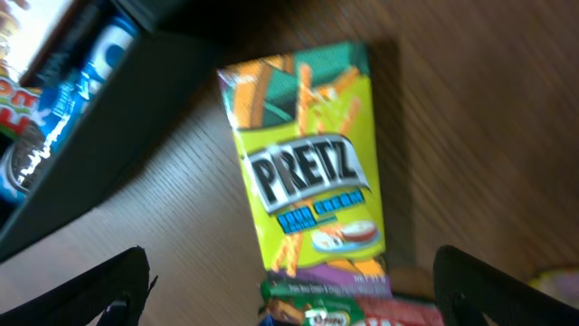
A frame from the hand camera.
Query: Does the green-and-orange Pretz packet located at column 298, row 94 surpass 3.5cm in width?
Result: Yes.
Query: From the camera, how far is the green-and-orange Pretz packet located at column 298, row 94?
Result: 15.1cm.
